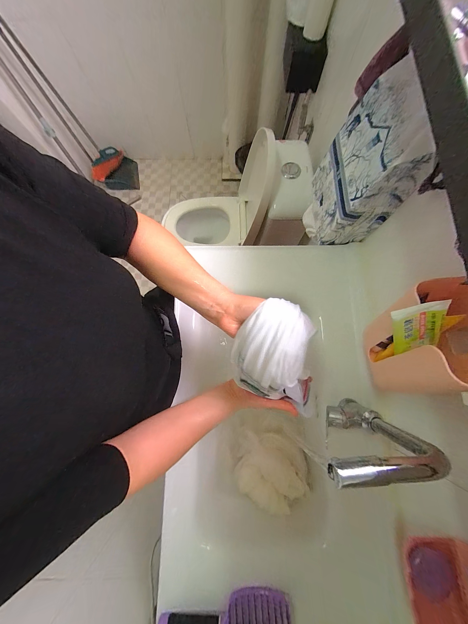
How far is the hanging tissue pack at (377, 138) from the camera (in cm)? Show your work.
Edges: (421, 89), (307, 235)
Real size ≈ 41.6 cm
Size in pixels = √((421 - 307)² + (235 - 89)²) = 185 px
Focal length ≈ 210 px
Depth = focal length × real size / size in pixels = 210 × 41.6 / 185 = 47.2 cm
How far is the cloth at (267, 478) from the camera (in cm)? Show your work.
Edges: (272, 431), (273, 514)
Real size ≈ 20.0 cm
Size in pixels = √((273 - 272)² + (514 - 431)²) = 83 px
Depth = focal length × real size / size in pixels = 210 × 20.0 / 83 = 50.6 cm
